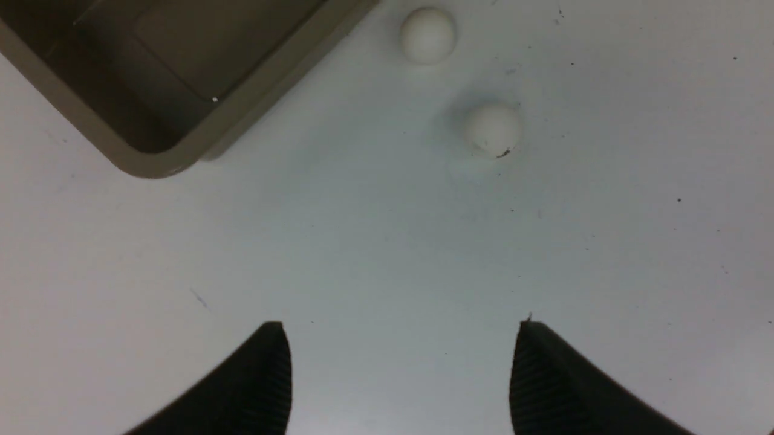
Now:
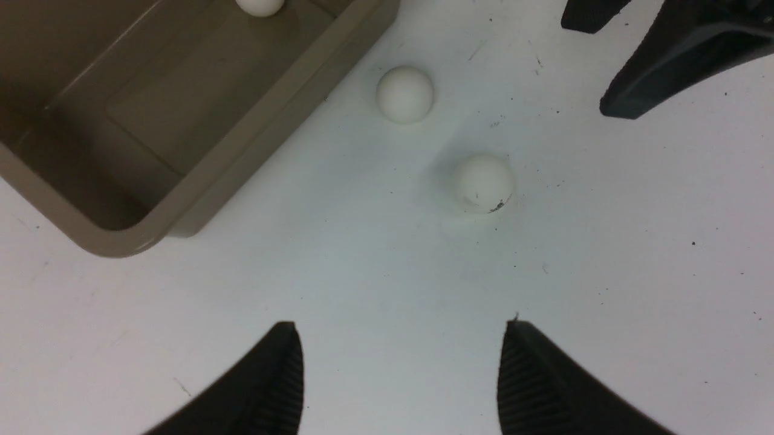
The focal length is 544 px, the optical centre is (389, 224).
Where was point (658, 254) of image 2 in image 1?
[651, 210]
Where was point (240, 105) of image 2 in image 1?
[263, 33]
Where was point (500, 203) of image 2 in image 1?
[507, 150]
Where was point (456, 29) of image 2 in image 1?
out of view
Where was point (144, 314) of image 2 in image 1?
[168, 230]
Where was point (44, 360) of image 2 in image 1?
[74, 266]
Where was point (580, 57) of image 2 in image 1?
[602, 9]
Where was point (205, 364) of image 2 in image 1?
[223, 279]
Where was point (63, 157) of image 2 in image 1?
[91, 74]
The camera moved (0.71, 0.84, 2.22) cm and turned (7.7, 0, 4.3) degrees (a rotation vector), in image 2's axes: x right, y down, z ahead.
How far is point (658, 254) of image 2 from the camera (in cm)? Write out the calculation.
Match in image 1: (651, 210)
Lens distortion: small
With the camera's turn undone = (651, 210) rotated by (-7.7, 0, -4.3) degrees = (653, 264)
Disparity in y = 264 − 254 = 10 px
Pixels from centre = 264 − 224 = 40 px
Depth = (focal length × move down − pixels from centre × move ahead) ÷ disparity = (544 × 0.84 − 40 × 2.22) ÷ 10 = (456.96 − 88.8) ÷ 10 = 368.16 ÷ 10 = 36.8 cm
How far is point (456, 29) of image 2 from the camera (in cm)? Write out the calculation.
Match in image 1: out of view, so can't triangulate
Depth by eye ≈ 43.6 cm
